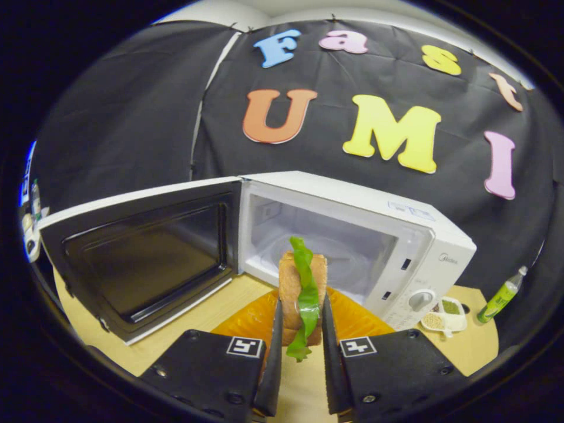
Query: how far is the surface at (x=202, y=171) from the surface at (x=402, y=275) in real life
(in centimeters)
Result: 86.7 cm.
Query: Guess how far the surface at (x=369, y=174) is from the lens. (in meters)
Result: 0.591 m.
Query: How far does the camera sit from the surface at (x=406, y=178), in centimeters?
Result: 52.9 cm.
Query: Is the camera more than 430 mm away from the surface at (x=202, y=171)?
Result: Yes.
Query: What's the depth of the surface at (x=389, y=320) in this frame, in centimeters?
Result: 23.5 cm.
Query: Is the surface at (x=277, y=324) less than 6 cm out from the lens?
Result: No.
